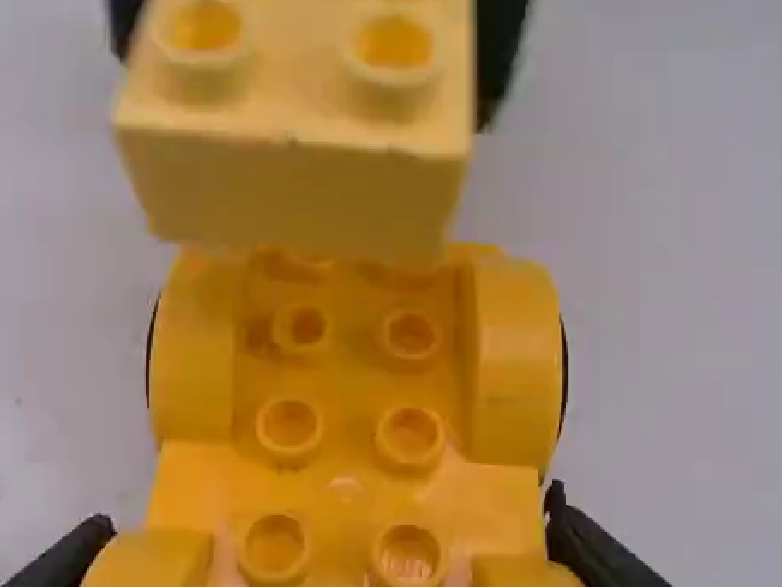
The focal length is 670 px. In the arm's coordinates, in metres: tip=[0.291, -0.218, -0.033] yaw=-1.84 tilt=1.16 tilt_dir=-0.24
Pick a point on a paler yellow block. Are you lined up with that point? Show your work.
Paler yellow block: at (297, 170)
Going straight down, the gripper lands at: (330, 548)
Error right in the picture ≈ 0.001 m
Error up in the picture ≈ 0.013 m
Picture right, in the arm's axes = (cos(yaw), sin(yaw)) = (cos(-1.84), sin(-1.84)) = (-0.266, -0.964)
Picture up, in the arm's axes = (-sin(yaw), cos(yaw)) = (0.964, -0.266)
Move = error right × picture right + error up × picture up = 0.001 × (-0.266, -0.964) + 0.013 × (0.964, -0.266) = (0.012, -0.004) m
Goal = tip + move = (0.291, -0.218) + (0.012, -0.004) = (0.303, -0.222) m
Distance to move = √(0.012² + (-0.004)²) = 0.013 m
Lined up (within 0.02 m)? 0.013 < 0.02, so yes
